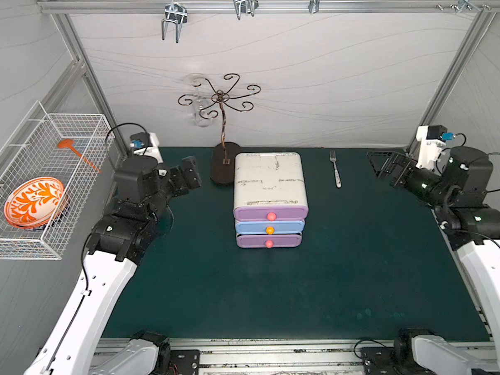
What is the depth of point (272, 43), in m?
0.928
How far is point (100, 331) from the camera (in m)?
0.428
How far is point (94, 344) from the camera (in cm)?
42.6
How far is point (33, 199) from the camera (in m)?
0.649
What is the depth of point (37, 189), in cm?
64.8
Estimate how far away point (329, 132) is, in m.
1.227
